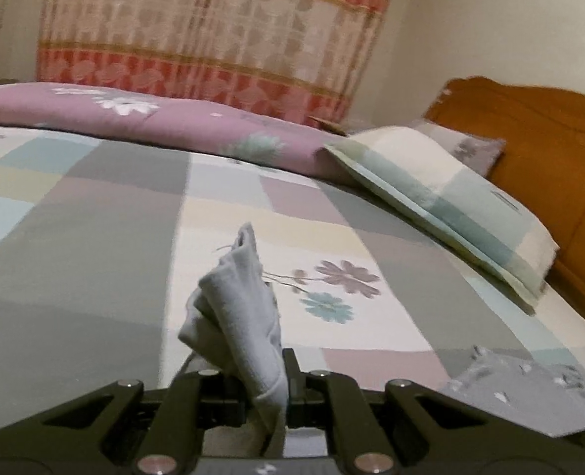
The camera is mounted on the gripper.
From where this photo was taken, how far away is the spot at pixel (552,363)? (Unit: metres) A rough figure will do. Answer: around 0.52 metres
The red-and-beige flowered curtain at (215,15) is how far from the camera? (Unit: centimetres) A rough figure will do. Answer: around 208 centimetres
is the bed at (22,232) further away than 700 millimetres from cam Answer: nope
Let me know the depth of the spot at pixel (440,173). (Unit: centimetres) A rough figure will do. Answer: around 90 centimetres
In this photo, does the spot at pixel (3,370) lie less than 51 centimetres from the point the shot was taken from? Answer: yep
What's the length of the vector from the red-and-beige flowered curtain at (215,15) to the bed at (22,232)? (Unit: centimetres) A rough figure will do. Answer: around 223 centimetres
